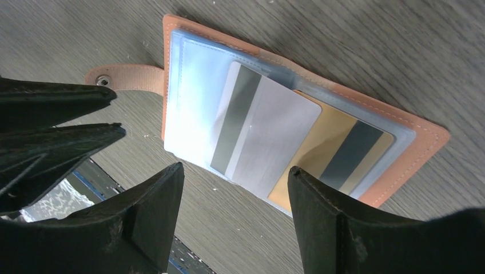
the card @ (266, 115) grasp width:
5.3cm.
